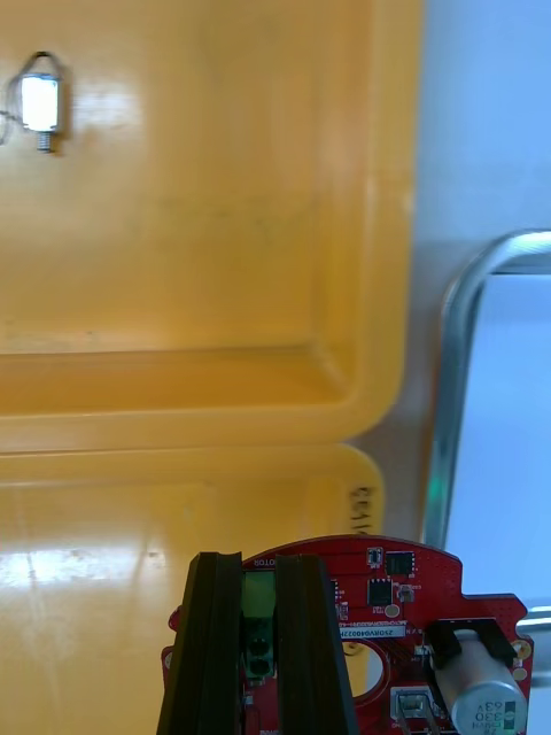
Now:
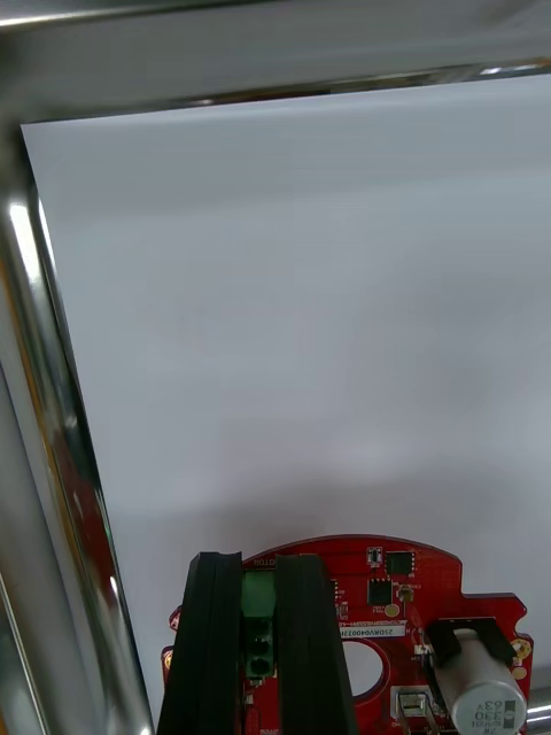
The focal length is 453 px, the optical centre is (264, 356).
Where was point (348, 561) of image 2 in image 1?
moved
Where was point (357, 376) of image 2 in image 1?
out of view
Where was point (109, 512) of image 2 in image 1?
[454, 476]
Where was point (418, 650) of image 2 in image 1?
moved
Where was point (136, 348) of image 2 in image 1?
[497, 390]
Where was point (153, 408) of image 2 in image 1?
[495, 422]
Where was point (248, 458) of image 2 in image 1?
[534, 454]
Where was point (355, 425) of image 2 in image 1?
out of view
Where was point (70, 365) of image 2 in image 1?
[462, 396]
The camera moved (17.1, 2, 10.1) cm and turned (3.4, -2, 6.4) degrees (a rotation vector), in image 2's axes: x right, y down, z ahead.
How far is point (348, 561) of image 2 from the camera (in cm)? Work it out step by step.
Same point in image 1: it moved, so can't triangulate
Depth by eye ≈ 12.1 cm
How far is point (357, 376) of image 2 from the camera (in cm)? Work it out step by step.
Same point in image 1: out of view, so can't triangulate
Depth by eye ≈ 13.8 cm
